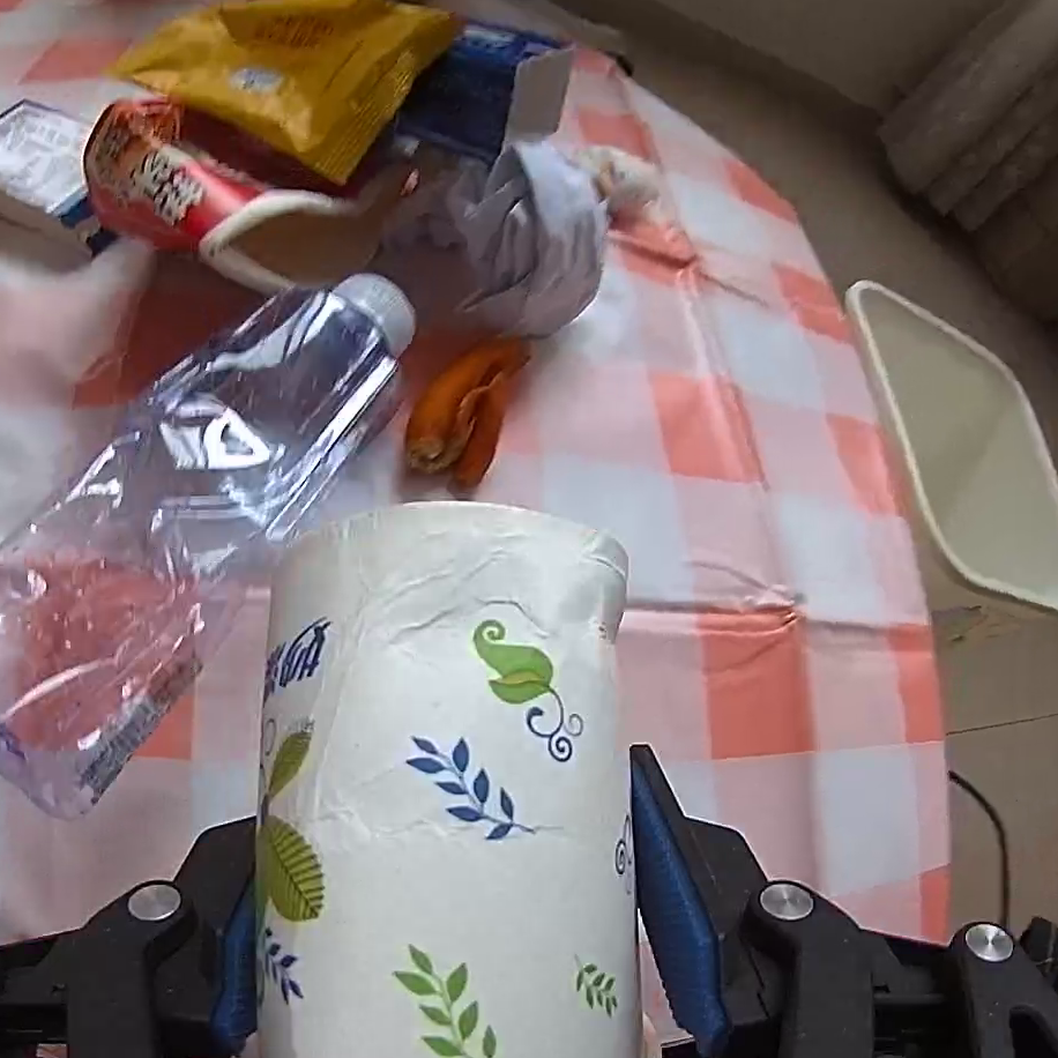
Query: If y increases upward from the bottom of the image, is the y of the orange peel minus the y of the red wrapper positive or negative?
Result: Negative.
Query: If both were the same real size, which would look smaller in the photo: the white paper cup or the red wrapper?
Result: The red wrapper.
Query: In image pixel coordinates, with x growing rightward, does the orange peel have a larger x value than the red wrapper?
Result: Yes.
Query: If the white paper cup tows the red wrapper behind it, which way is the pair heading in the image, left or right?
Result: Right.
Query: If the image were flipped top to bottom before planning, on which side, left or right, would the yellow snack bag at (290, 69) appear?
Result: Left.
Query: In a nearest-first ordering of the orange peel and the white paper cup by distance from the camera, would placing the white paper cup first be wrong or correct?
Result: Correct.
